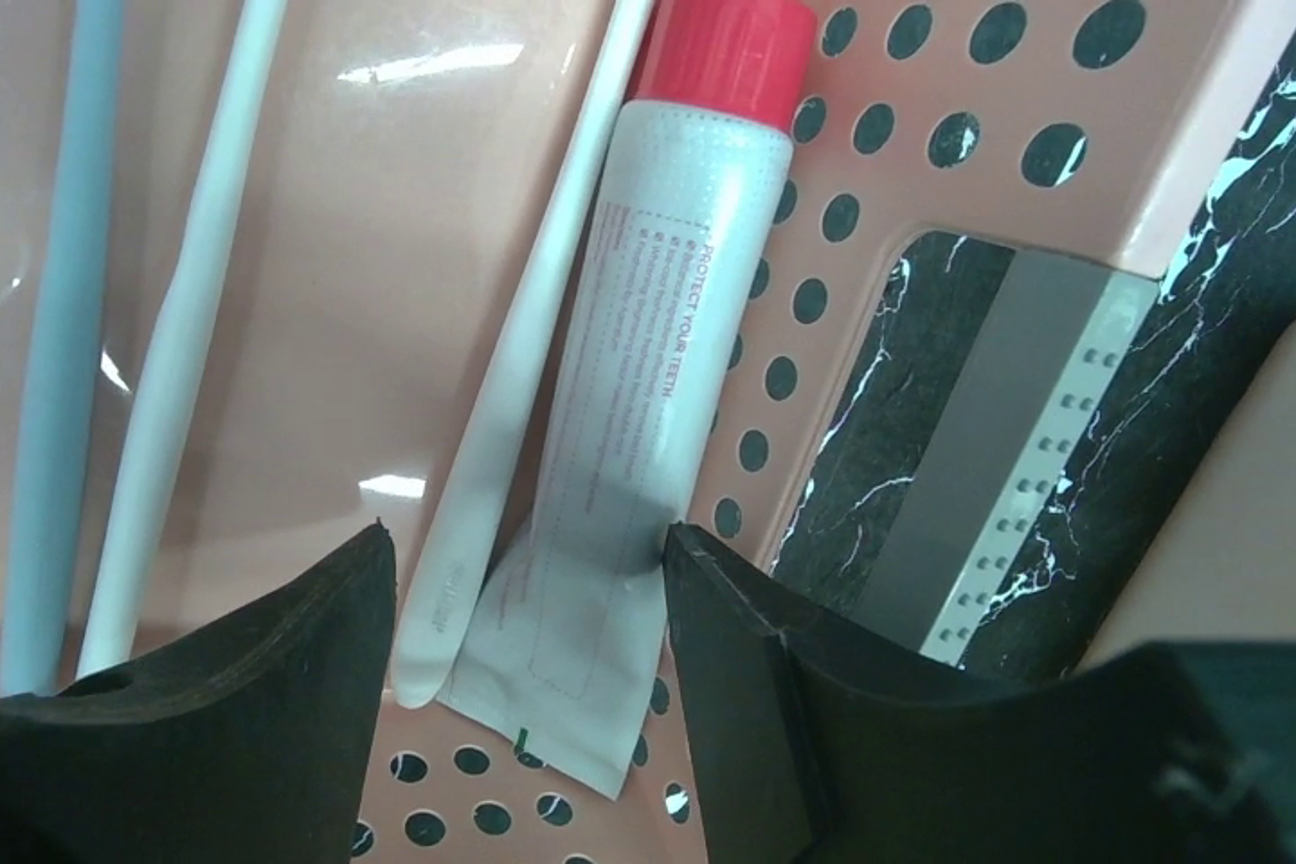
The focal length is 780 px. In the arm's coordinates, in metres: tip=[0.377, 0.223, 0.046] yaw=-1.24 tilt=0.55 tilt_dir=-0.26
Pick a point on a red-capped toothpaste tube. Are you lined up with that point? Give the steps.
Red-capped toothpaste tube: pixel (553, 674)
Spot straight below the gripper: (476, 492)
Offset right in the picture ~ 0.012 m
Offset up in the picture ~ -0.040 m
Picture right, in the arm's axes = (cos(yaw), sin(yaw)) = (cos(-1.24), sin(-1.24)) = (0.325, -0.946)
Picture up, in the arm's axes = (-sin(yaw), cos(yaw)) = (0.946, 0.325)
Move = offset right * picture right + offset up * picture up = 0.012 * (0.325, -0.946) + (-0.040) * (0.946, 0.325) = (-0.034, -0.024) m
Goal = tip + move = (0.377, 0.223) + (-0.034, -0.024) = (0.343, 0.199) m
Length of the move = sqrt((-0.034)**2 + (-0.024)**2) = 0.042 m
Lined up (within 0.02 m)? 0.042 >= 0.02, so no
